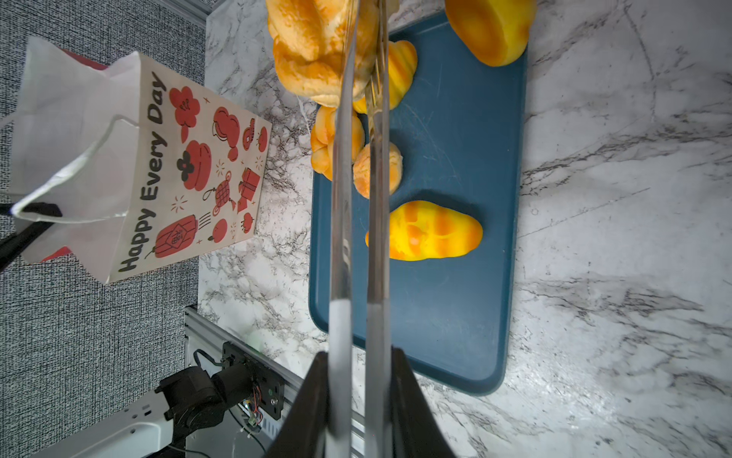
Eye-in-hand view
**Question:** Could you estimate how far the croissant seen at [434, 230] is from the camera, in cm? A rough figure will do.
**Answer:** 26 cm

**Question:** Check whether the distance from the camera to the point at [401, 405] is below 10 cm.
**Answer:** yep

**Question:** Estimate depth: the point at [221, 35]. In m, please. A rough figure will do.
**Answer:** 0.60 m

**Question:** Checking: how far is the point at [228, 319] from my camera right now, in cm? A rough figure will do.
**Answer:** 57 cm

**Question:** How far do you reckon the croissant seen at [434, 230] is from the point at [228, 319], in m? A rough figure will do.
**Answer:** 0.52 m

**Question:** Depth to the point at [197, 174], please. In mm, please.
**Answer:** 344 mm

